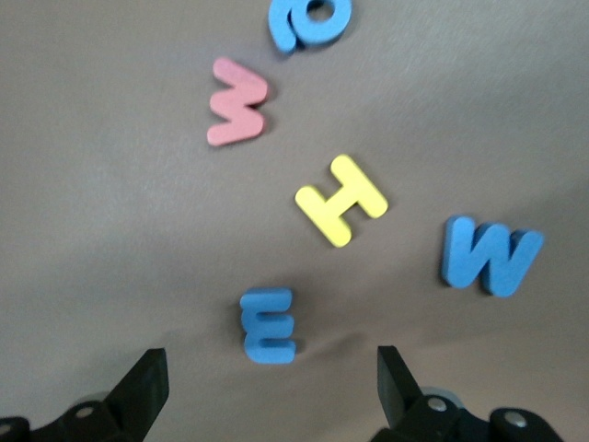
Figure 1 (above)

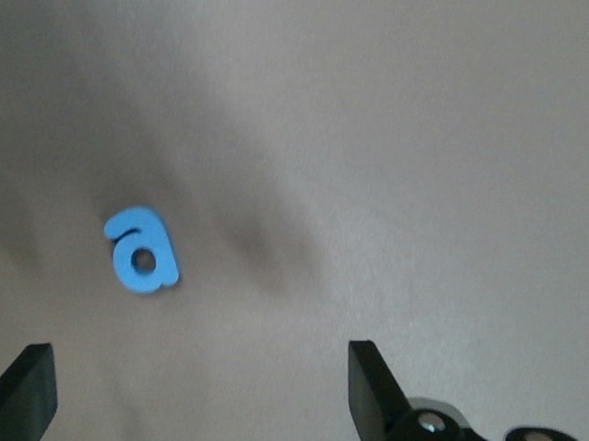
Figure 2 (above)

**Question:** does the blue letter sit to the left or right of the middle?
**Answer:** left

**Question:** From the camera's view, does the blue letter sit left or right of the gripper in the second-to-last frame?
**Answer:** right

